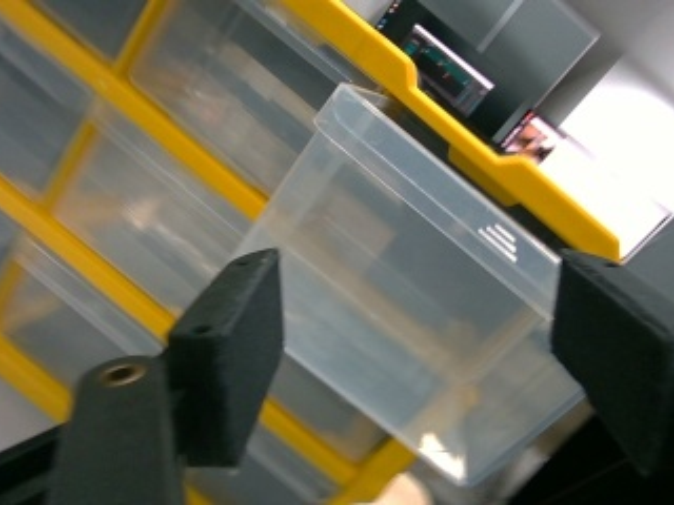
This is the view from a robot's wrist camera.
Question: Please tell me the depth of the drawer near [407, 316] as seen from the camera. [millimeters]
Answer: Roughly 144 mm

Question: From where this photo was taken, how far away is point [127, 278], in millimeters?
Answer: Roughly 280 mm

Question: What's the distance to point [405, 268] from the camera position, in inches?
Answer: Roughly 5.5 in

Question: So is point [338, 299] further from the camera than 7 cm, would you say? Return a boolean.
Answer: True

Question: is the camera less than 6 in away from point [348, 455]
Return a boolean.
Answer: False

